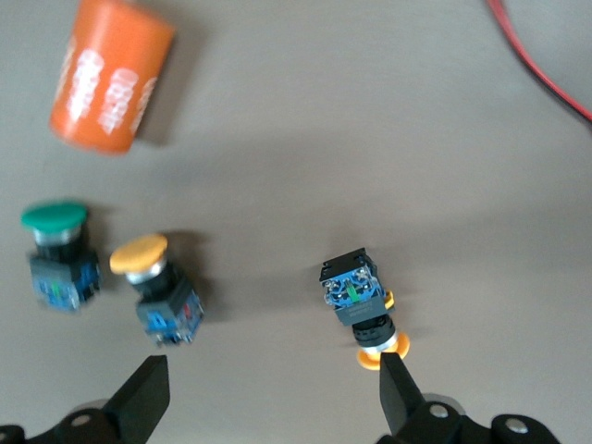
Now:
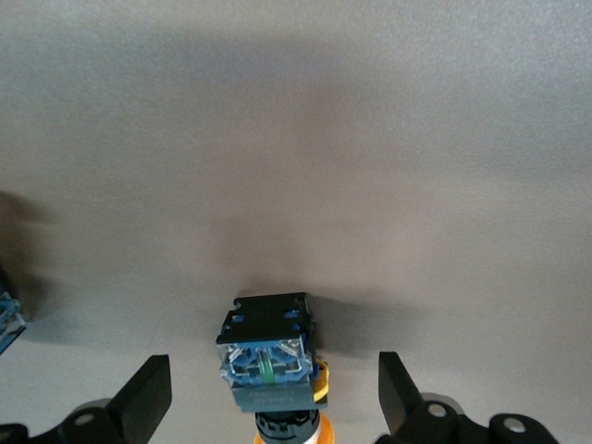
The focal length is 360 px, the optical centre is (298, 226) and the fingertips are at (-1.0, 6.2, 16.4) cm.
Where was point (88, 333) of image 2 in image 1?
[240, 310]
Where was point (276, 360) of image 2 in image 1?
[356, 284]
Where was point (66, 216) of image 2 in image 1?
[220, 236]
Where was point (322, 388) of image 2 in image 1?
[389, 300]
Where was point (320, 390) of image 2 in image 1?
[388, 301]
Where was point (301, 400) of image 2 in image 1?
[377, 308]
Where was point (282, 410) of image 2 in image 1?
[368, 318]
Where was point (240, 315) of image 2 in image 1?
[329, 267]
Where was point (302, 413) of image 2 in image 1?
[380, 318]
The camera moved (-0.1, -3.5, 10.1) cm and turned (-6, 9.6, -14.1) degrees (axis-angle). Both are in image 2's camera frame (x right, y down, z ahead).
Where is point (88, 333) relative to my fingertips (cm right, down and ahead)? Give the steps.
In image 1: (240, 310)
Lens distortion: small
With the camera's turn undone = (240, 310) rotated by (6, -9.6, 14.1) degrees = (163, 250)
Disparity in y = 250 - 333 = -83 px
Pixels from centre = 250 - 226 = 24 px
Depth = (focal length * move down - pixels from centre * move ahead) / disparity = (360 * (-3.5) - 24 * 10.1) / (-83) = (-1260 - 242.4) / (-83) = -1502.4 / (-83) = 18.1 cm
Right of the camera: about -10.7 cm
Down from the camera: about 5.5 cm
From the fingertips = (right, down, depth) - fingertips = (-10.7, 5.5, 18.1) - (-1.0, 6.2, 16.4) = (-9.7, -0.7, 1.7) cm
Would closing now pinch that exact spot? no
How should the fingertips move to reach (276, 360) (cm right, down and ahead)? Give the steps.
In image 1: (356, 284)
Lens distortion: small
With the camera's turn undone = (356, 284) rotated by (6, -9.6, 14.1) degrees = (284, 250)
Disparity in y = 250 - 360 = -110 px
Pixels from centre = 250 - 226 = 24 px
Depth = (focal length * move down - pixels from centre * move ahead) / disparity = (360 * (-3.5) - 24 * 10.1) / (-110) = (-1260 - 242.4) / (-110) = -1502.4 / (-110) = 13.7 cm
Right of the camera = (x - centre x) * depth / focal length = (276 - 298) * 13.7 / 360 = -0.8 cm
Down from the camera = (y - centre y) * depth / focal length = (360 - 226) * 13.7 / 360 = 5.1 cm
From the fingertips = (right, down, depth) - fingertips = (-0.8, 5.1, 13.7) - (-1.0, 6.2, 16.4) = (0.2, -1.1, -2.7) cm
Would closing now pinch that exact spot? maybe
